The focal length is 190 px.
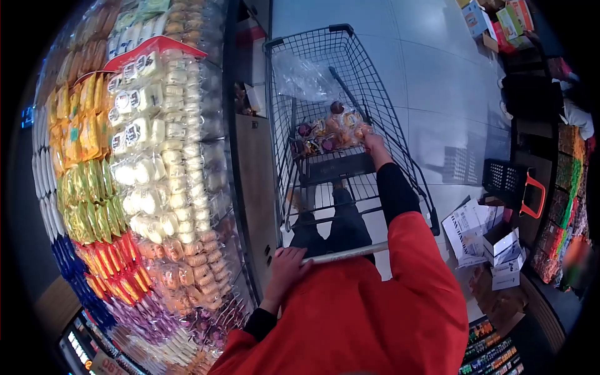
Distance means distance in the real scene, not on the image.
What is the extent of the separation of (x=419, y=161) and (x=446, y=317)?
1.460m

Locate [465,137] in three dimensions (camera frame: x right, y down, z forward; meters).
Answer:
(1.397, -0.514, 1.215)

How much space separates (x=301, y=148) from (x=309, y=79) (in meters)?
0.351

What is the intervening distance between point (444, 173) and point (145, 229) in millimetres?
1916

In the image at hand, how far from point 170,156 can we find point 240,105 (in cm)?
77.3

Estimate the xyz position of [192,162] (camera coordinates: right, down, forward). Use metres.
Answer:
(-0.353, -0.100, 0.511)

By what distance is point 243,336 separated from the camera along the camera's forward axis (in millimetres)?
366

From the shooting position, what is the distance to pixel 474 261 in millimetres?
1528

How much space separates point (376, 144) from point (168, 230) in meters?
0.684

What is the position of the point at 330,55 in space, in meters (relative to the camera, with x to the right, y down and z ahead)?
(0.114, -0.690, 0.760)

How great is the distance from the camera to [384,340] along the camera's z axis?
18.2 cm

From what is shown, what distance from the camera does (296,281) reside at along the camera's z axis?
1.680 feet

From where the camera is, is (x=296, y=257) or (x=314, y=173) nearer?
(x=296, y=257)

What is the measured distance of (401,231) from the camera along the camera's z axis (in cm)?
32.3

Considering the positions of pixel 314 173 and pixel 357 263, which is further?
pixel 314 173

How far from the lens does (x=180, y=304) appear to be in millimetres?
460

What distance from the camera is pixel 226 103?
66.8cm

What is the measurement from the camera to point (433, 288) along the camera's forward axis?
7.95 inches

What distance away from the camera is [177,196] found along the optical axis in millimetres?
465

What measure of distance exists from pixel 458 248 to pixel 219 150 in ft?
7.482
